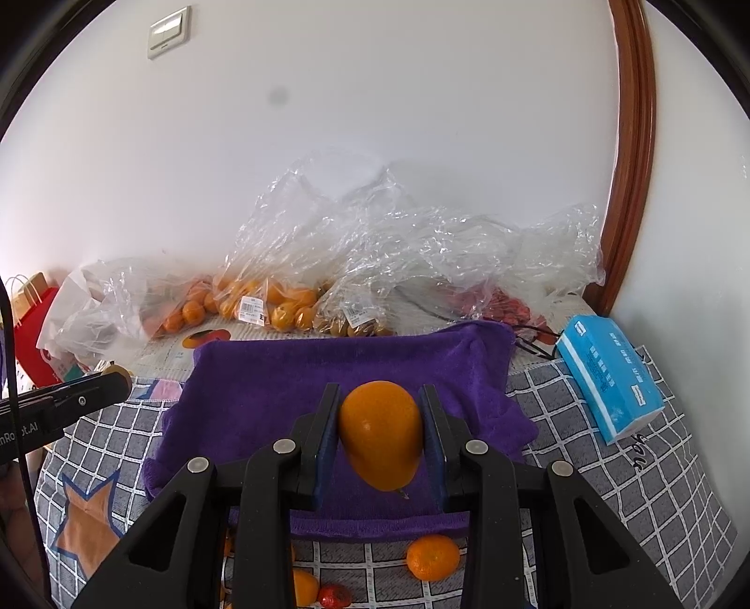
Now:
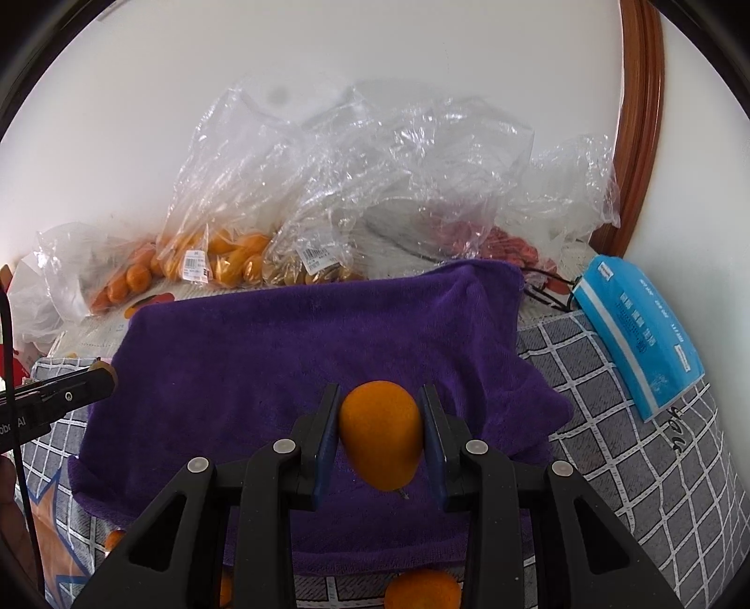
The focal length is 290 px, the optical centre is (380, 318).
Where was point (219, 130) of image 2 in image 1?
[278, 202]
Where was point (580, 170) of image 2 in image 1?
[570, 239]
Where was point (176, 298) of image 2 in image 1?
[233, 335]
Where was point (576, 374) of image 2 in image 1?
[551, 407]
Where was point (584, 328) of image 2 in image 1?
[562, 372]
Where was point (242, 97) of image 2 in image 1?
[300, 179]
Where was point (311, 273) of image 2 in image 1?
[352, 326]
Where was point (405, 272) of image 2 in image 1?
[424, 329]
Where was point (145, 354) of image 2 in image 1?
[214, 381]
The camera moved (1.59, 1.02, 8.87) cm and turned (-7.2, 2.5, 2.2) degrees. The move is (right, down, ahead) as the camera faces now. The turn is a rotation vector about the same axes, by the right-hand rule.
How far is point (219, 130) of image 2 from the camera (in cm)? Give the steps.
Match in image 1: (278, 202)
Lens distortion: too large to triangulate
Depth by eye ≈ 21.5 cm
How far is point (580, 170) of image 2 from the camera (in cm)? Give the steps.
Match in image 1: (570, 239)
Lens distortion: too large to triangulate
Depth by eye ≈ 25.8 cm
